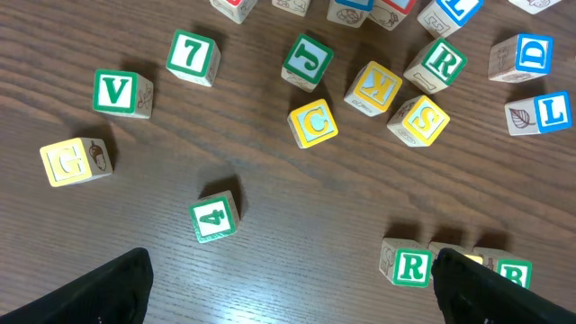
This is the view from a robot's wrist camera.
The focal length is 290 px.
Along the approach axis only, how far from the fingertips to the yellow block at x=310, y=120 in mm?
143 millimetres along the approach axis.
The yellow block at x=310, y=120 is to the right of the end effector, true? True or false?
True
